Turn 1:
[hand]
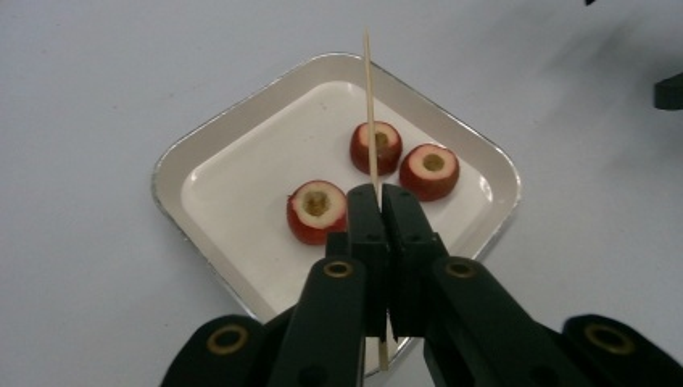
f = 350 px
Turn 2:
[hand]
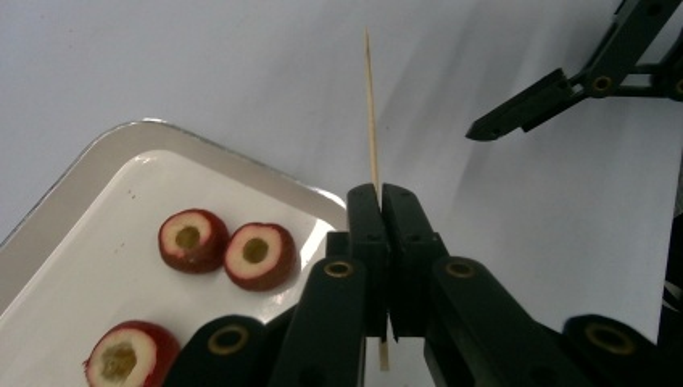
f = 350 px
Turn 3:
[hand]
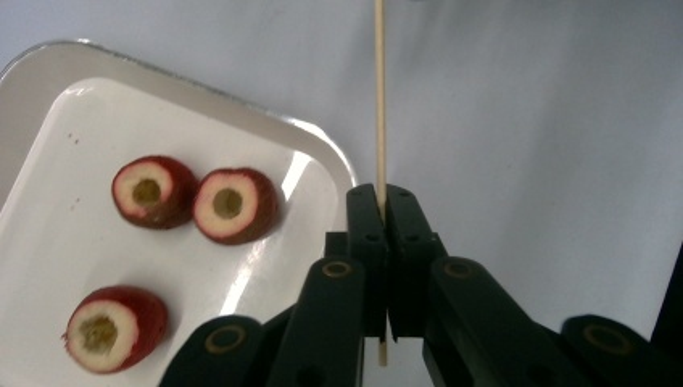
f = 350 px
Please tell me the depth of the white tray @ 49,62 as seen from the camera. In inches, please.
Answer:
About 5.5 inches
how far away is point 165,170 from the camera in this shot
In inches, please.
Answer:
About 5.1 inches
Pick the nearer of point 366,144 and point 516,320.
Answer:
Point 516,320
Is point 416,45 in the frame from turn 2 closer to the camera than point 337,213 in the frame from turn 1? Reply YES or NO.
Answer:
NO
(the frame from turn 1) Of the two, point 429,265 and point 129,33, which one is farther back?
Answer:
Point 129,33
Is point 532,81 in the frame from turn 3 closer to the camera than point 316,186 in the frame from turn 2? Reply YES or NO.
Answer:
YES
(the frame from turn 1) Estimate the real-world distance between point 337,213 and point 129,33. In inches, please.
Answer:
About 8.7 inches
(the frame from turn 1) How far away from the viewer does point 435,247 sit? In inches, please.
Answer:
About 3.0 inches
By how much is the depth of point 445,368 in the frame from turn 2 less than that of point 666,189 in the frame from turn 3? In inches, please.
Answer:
3.0 inches
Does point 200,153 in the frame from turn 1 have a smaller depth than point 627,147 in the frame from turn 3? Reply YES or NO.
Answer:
NO
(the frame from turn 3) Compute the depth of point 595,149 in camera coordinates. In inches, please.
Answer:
About 5.7 inches
